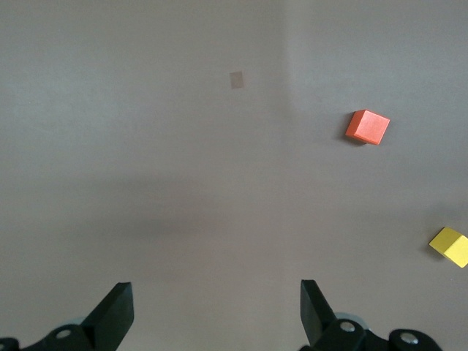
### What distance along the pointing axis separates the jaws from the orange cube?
Counting only the direction the gripper points, the orange cube is ahead of the jaw tips by 34.7 centimetres.

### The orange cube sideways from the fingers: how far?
Measured left/right from the fingertips, the orange cube sits 24.1 centimetres right.

